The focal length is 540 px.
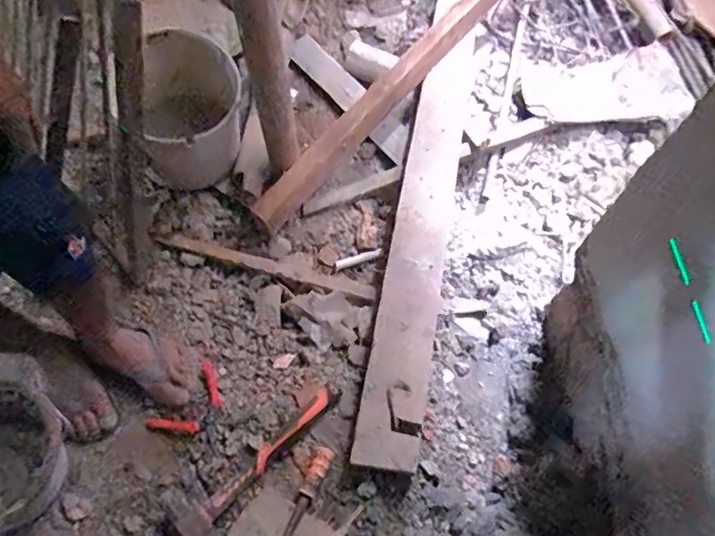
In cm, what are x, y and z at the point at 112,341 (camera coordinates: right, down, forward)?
(-46.1, 13.8, 101.9)

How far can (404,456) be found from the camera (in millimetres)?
933

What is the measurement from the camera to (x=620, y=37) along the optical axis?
146.0 centimetres

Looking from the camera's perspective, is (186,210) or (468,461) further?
(186,210)

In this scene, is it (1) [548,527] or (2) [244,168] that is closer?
(1) [548,527]

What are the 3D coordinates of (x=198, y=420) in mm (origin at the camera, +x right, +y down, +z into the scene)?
(-294, 282, 1006)

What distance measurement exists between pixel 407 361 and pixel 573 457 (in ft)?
1.094

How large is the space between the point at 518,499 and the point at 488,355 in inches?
11.17

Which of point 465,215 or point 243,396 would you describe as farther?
point 465,215

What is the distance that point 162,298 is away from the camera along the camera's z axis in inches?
44.02

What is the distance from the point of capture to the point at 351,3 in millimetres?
1586

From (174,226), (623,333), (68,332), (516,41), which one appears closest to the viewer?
(623,333)

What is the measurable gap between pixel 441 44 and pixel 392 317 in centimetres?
70.2

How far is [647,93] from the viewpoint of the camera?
1.287m

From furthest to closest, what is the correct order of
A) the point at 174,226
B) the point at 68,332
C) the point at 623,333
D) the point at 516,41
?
the point at 516,41 > the point at 174,226 > the point at 68,332 > the point at 623,333

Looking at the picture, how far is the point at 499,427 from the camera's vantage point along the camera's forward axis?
1.034 metres

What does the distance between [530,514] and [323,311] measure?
0.534m

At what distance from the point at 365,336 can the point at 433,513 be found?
1.157 feet

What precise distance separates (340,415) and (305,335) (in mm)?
183

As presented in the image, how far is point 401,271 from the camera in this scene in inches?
42.81

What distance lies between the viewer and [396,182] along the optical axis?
132.0 centimetres

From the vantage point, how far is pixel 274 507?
0.931 m

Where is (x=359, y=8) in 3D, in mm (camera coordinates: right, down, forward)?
(5, -755, 1579)
